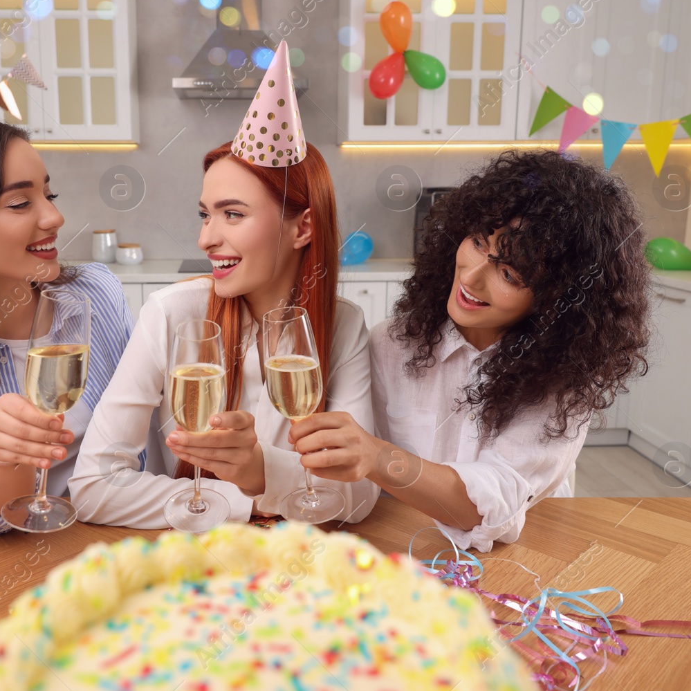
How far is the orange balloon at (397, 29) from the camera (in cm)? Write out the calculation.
Edge pixels: (395, 0), (395, 52)
Real size ≈ 25.3 cm
Size in pixels = 52 − 0 = 52 px
Focal length ≈ 670 px
Depth = focal length × real size ÷ size in pixels = 670 × 25.3 ÷ 52 = 326.0 cm
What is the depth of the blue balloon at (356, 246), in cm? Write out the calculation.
Edge pixels: (357, 230), (357, 264)
Real size ≈ 18.6 cm
Size in pixels = 264 − 230 = 34 px
Depth = focal length × real size ÷ size in pixels = 670 × 18.6 ÷ 34 = 366.5 cm
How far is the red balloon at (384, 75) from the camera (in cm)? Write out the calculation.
Edge pixels: (396, 51), (380, 99)
Real size ≈ 25.2 cm
Size in pixels = √((396 − 380)² + (99 − 51)²) = 51 px
Depth = focal length × real size ÷ size in pixels = 670 × 25.2 ÷ 51 = 331.1 cm
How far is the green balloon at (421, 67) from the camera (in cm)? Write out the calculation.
Edge pixels: (408, 49), (435, 89)
Real size ≈ 23.7 cm
Size in pixels = √((435 − 408)² + (89 − 49)²) = 48 px
Depth = focal length × real size ÷ size in pixels = 670 × 23.7 ÷ 48 = 330.8 cm
